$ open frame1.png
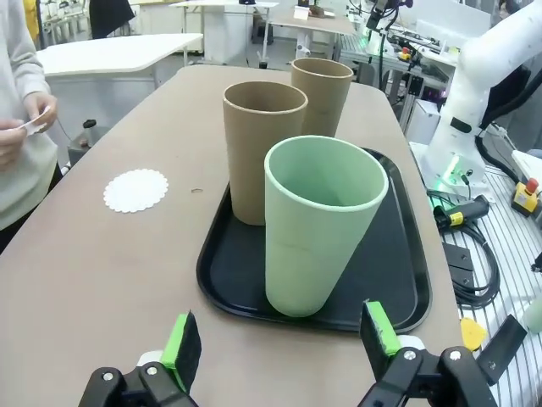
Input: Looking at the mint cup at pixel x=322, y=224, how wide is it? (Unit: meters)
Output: Around 0.073 m.
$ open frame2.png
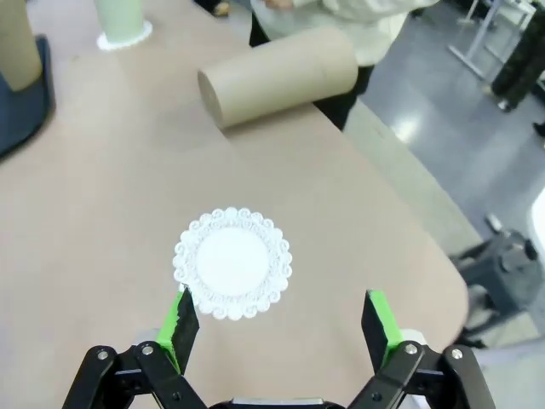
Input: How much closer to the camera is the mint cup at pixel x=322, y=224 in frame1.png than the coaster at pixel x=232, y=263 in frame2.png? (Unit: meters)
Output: 0.064 m.
